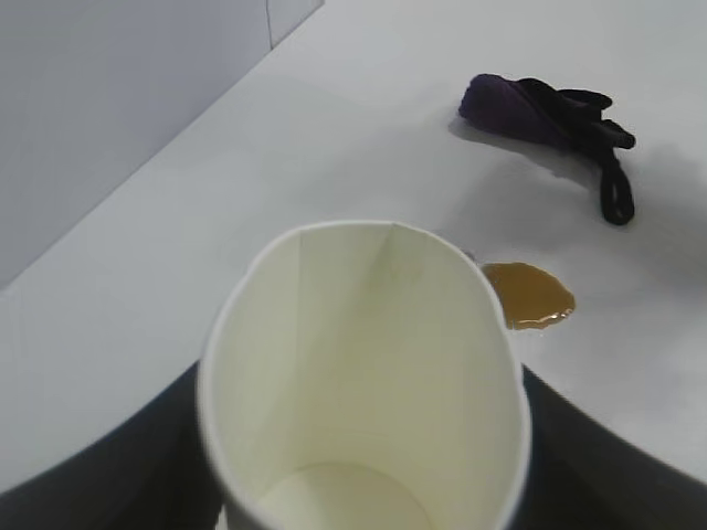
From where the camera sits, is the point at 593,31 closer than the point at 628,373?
No

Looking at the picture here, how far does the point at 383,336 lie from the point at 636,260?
0.844ft

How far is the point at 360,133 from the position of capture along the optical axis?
17.23 inches

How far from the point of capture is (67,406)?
297mm

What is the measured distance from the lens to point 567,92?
40.1 cm

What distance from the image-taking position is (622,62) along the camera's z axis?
0.48 metres

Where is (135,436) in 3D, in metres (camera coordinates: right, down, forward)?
(-0.033, 0.027, 0.083)

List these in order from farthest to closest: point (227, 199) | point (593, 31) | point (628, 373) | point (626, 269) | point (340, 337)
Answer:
point (593, 31) → point (227, 199) → point (626, 269) → point (628, 373) → point (340, 337)

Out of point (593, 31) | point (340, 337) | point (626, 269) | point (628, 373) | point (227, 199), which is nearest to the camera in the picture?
point (340, 337)

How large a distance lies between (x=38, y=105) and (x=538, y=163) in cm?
31.7

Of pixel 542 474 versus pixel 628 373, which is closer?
pixel 542 474

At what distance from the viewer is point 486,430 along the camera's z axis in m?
0.11

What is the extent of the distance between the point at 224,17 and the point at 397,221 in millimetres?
211

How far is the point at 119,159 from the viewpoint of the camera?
39.0cm

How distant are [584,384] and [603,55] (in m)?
0.32

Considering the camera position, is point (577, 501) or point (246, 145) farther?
point (246, 145)

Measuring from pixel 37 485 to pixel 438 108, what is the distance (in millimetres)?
421

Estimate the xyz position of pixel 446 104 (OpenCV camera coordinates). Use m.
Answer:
(0.069, -0.117, 0.457)

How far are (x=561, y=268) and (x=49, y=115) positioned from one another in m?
0.31

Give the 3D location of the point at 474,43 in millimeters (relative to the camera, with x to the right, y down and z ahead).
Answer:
(102, -186, 515)

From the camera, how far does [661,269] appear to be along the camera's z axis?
13.31 inches

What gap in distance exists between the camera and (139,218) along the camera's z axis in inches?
15.15

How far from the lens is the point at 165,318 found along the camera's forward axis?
331 millimetres
